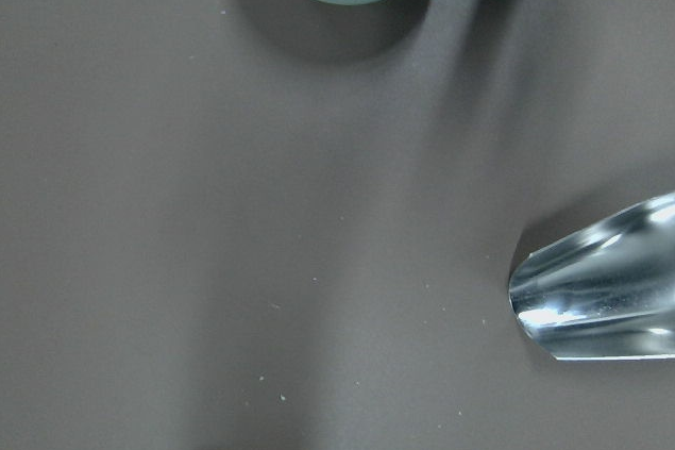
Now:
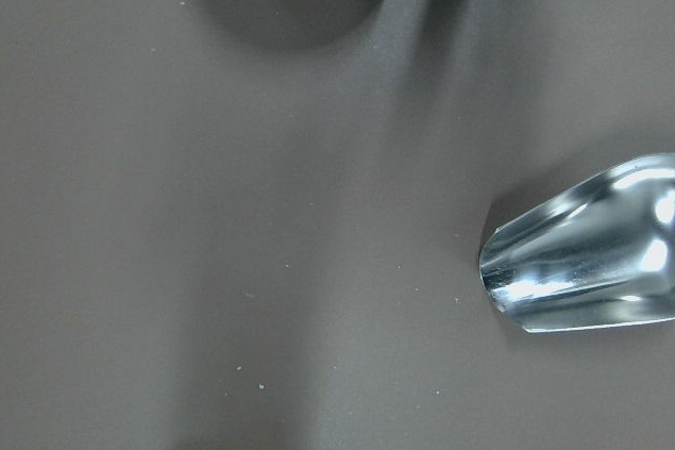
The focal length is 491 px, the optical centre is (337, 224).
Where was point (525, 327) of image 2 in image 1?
[553, 353]
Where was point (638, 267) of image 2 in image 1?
[671, 299]
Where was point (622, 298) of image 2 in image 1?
[650, 330]
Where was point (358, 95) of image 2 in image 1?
[395, 111]
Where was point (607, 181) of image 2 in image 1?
[644, 212]
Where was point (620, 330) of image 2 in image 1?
[648, 362]
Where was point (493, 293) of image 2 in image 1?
[521, 317]
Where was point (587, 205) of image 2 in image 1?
[621, 236]
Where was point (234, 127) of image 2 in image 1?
[269, 137]
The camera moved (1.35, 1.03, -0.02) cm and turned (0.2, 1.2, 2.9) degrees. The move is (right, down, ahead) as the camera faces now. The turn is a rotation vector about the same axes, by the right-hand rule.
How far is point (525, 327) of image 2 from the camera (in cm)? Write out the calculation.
Match in image 1: (553, 353)
Lens distortion: small
Corrected for the turn = (553, 353) rotated by (-0.2, -1.2, -2.9) degrees = (547, 343)
Parallax in x = 547 - 525 = 22 px
Pixels from centre = 547 - 337 = 210 px
Depth = (focal length · move right - pixels from centre · move ahead) / parallax = (491 · 1.35 - 210 · (-0.02)) / 22 = (662.85 - (-4.2)) / 22 = 667.05 / 22 = 30.3 cm
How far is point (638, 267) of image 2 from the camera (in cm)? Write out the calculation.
Match in image 1: (671, 299)
Lens distortion: small
Corrected for the turn = (671, 299) rotated by (-0.2, -1.2, -2.9) degrees = (660, 283)
Parallax in x = 660 - 638 = 22 px
Pixels from centre = 660 - 337 = 323 px
Depth = (focal length · move right - pixels from centre · move ahead) / parallax = (491 · 1.35 - 323 · (-0.02)) / 22 = (662.85 - (-6.46)) / 22 = 669.31 / 22 = 30.4 cm
